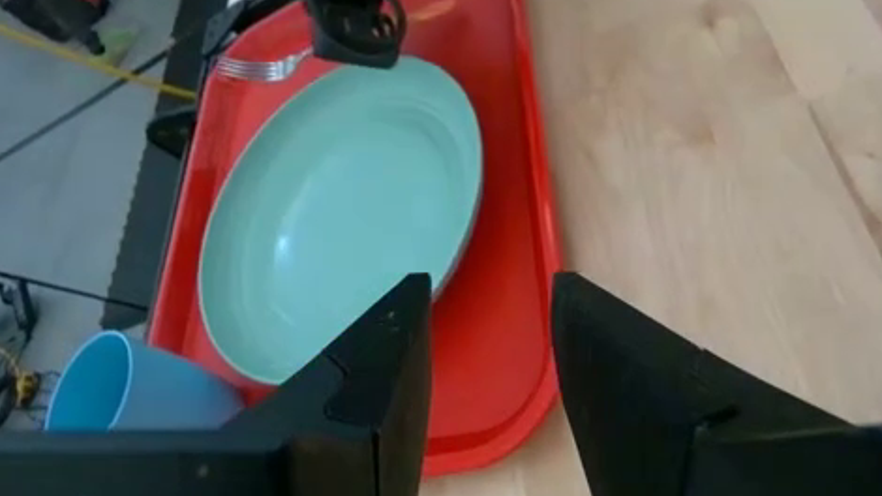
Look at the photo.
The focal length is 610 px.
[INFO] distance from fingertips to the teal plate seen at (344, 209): 360 millimetres.
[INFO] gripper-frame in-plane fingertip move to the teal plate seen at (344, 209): Left 89 millimetres and down 110 millimetres.
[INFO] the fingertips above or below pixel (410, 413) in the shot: Above.
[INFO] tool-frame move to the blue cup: Left 188 millimetres, down 162 millimetres and forward 185 millimetres.
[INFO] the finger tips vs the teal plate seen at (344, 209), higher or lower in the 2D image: Lower.
